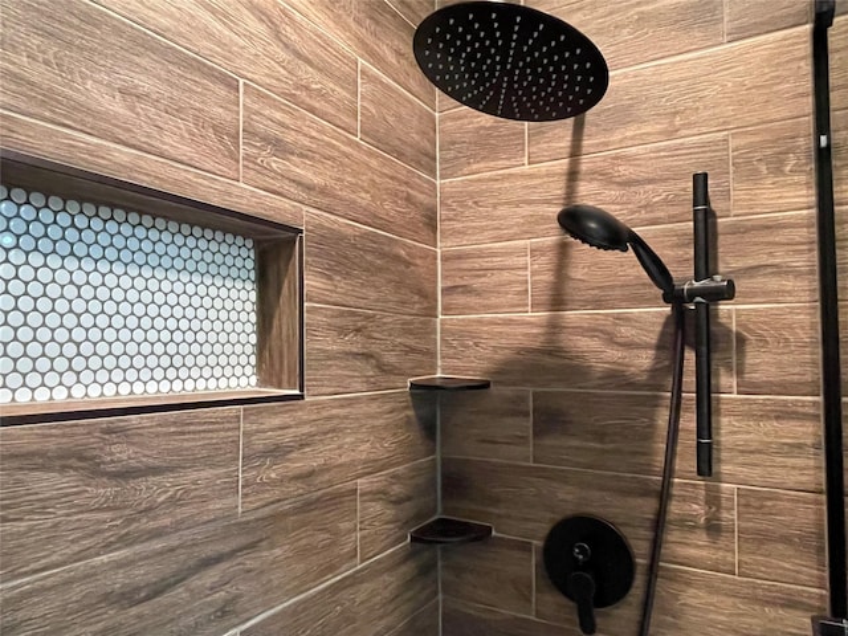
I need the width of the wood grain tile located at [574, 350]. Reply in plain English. The wood grain tile located at [574, 350]: about 0.15m.
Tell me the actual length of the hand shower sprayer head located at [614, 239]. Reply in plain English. It's about 0.22m long.
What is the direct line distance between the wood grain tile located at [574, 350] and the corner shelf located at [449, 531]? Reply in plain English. My estimate is 0.47m.
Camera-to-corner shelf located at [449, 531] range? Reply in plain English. Looks like 1.59m.
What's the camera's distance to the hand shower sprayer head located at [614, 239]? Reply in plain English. Its depth is about 1.26m.
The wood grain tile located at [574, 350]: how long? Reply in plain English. It measures roughly 0.60m.
